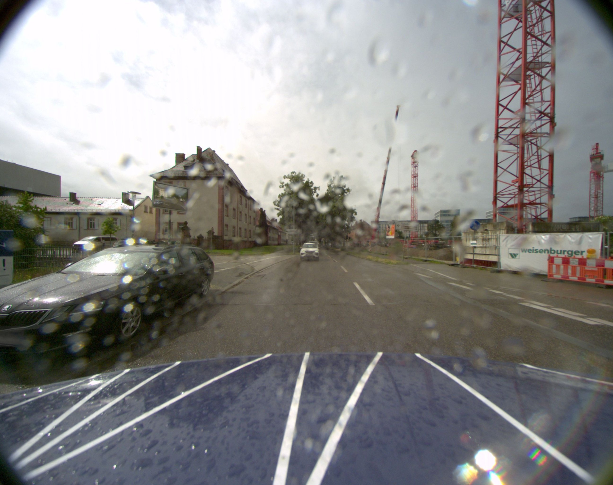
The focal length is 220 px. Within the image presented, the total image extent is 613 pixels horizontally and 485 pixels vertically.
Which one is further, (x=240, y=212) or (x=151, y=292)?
(x=240, y=212)

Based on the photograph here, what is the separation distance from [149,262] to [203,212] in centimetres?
3343

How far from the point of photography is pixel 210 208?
34.5 m

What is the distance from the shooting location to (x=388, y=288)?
777 cm

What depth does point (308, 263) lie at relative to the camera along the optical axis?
17.0 meters

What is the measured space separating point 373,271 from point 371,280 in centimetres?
293

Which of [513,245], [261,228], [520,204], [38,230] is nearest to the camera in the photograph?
[38,230]

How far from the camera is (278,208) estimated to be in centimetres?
3361

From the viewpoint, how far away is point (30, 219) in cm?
795

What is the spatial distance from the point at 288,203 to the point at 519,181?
90.8 feet

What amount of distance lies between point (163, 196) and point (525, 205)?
42.9 metres

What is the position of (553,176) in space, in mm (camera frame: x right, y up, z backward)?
(15510, 4303, -13608)

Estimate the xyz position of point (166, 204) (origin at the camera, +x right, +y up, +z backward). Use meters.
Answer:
(-22.88, 6.45, -34.77)

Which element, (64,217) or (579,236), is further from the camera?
(64,217)

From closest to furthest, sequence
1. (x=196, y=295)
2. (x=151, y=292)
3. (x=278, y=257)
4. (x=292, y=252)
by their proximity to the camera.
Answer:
(x=151, y=292) < (x=196, y=295) < (x=278, y=257) < (x=292, y=252)

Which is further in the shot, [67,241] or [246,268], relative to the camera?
[67,241]

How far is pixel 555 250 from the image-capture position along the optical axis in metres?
8.85

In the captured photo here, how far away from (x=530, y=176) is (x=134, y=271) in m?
20.8

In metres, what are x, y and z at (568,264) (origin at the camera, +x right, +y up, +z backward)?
(10.12, -0.77, -8.36)

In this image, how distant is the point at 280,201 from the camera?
33120 mm

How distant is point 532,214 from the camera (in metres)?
14.2

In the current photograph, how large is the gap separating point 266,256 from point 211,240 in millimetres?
11180

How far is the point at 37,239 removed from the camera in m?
8.04
